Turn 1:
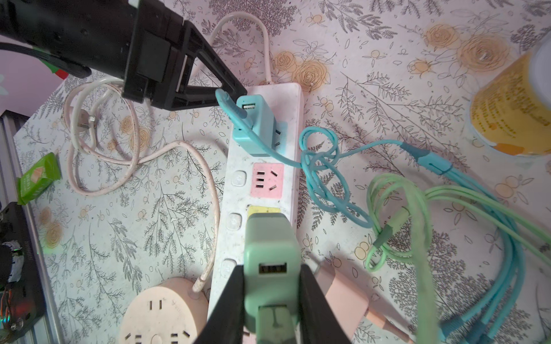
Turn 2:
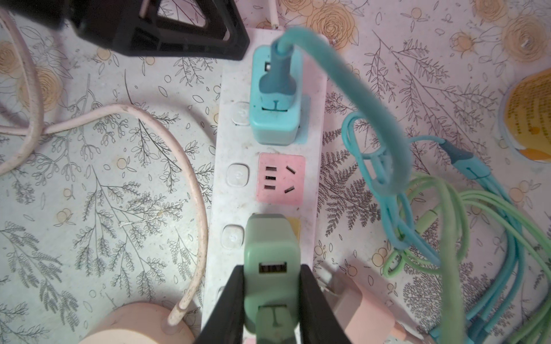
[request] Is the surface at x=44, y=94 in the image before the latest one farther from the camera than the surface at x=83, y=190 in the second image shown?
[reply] Yes.
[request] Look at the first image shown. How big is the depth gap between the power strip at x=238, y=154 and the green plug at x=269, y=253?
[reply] About 13.5 cm.
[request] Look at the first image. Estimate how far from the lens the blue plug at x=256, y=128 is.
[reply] About 15.9 cm.
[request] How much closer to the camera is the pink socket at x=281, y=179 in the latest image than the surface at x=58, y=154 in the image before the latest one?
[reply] 20.4 cm.
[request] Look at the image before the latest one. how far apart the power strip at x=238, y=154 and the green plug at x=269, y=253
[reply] About 14.7 cm.
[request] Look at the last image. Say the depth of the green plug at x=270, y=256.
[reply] About 8.1 cm.
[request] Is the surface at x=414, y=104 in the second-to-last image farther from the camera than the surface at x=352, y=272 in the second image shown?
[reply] Yes.
